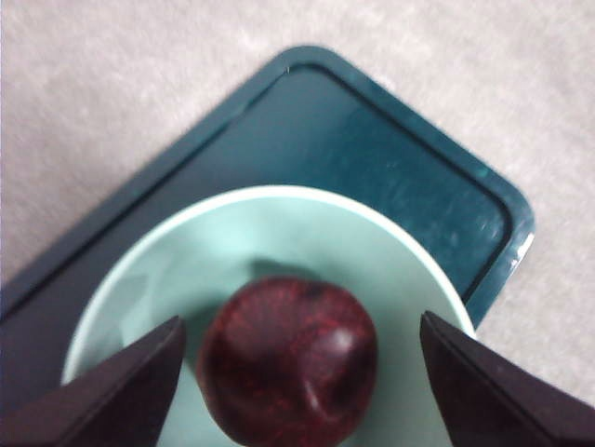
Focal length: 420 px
From the jaws, how far left or right is the bowl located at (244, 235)?
Answer:
0.024 m to the left.
Compute the lateral displacement of the dark teal tray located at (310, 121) from the center of the fingertips.
Answer:
0.002 m to the right.
Give the two-axis move, ignoring depth, that centers the gripper on the red apple.
Answer:
0.007 m to the left / 0.014 m down.
How much does the wrist need to advance for the fingertips to be even with the bowl?
Answer:
Approximately 0.046 m.
in the cam frame, jaws up or down toward the dark teal tray
Answer:
Up.
Along the gripper's pointing direction, would the dark teal tray lie beyond a 0.24 m advance?
Answer:
No.
